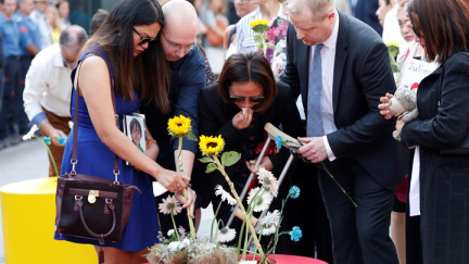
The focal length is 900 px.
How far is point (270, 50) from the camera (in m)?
5.555
